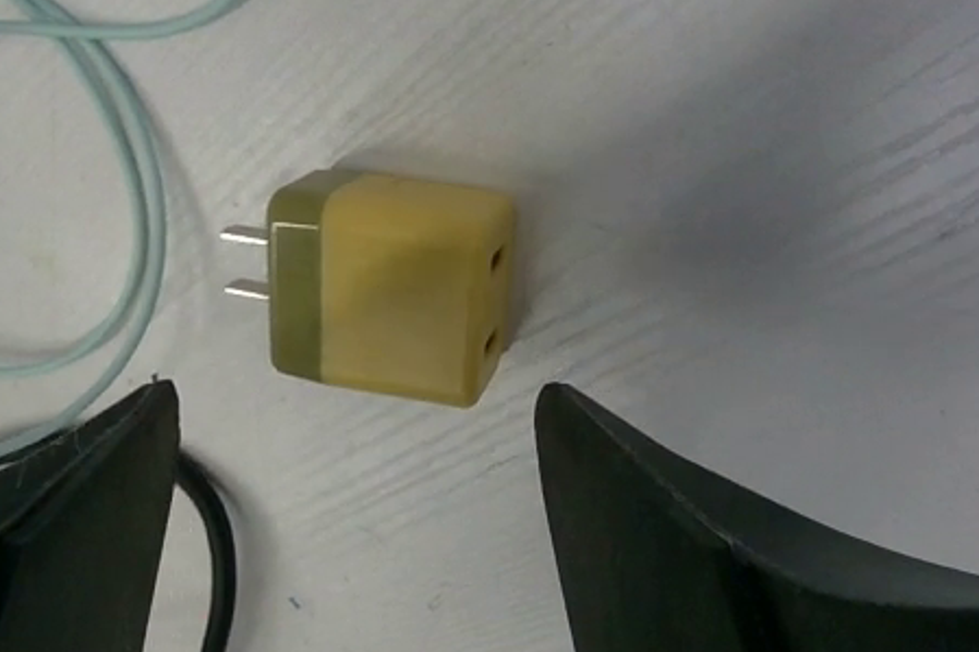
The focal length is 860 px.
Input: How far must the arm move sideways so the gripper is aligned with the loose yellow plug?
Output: right by 0.3 inches
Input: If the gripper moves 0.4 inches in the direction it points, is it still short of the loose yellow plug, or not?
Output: yes
